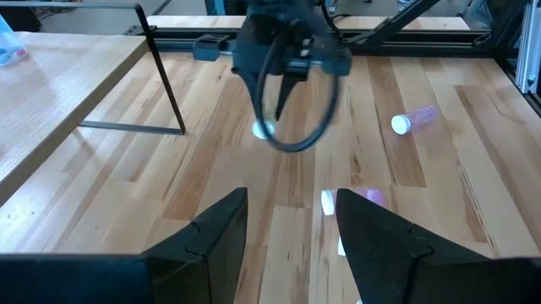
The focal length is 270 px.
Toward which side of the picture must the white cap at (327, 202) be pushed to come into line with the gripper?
Left
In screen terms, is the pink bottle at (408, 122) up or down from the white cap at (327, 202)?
Up
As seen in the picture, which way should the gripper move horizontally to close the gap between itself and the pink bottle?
Right
